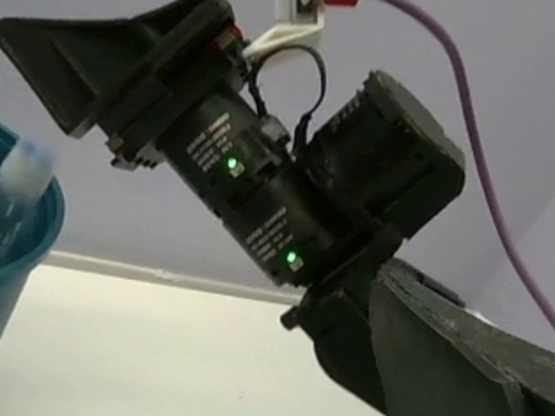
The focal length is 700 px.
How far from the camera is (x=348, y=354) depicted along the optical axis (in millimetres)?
354

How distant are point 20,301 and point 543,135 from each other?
0.762 m

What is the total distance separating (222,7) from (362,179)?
105 mm

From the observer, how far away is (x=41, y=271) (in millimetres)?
821

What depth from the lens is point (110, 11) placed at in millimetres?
726

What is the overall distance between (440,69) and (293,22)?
59.8 cm

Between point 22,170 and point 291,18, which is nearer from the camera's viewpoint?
point 291,18

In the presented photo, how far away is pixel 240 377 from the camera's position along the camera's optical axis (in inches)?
32.68

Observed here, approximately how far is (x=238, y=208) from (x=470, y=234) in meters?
0.826

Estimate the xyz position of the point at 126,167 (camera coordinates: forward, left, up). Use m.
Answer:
(0.359, 0.079, 0.021)

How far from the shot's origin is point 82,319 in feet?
2.572

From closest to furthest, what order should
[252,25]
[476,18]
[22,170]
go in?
[22,170], [252,25], [476,18]

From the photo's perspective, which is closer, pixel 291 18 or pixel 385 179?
pixel 385 179

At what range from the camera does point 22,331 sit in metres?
0.722

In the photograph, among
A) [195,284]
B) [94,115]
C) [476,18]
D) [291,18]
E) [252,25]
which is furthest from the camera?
[195,284]

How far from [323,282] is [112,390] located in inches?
17.12

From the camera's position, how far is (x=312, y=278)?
361 millimetres

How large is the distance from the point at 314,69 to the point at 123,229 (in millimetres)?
318

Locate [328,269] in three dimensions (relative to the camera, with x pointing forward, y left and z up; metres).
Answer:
(0.357, -0.025, -0.031)

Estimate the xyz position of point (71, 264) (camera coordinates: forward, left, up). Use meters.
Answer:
(0.865, 0.263, -0.072)

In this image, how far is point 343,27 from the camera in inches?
32.89

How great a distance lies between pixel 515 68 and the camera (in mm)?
956

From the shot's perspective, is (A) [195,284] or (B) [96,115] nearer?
(B) [96,115]
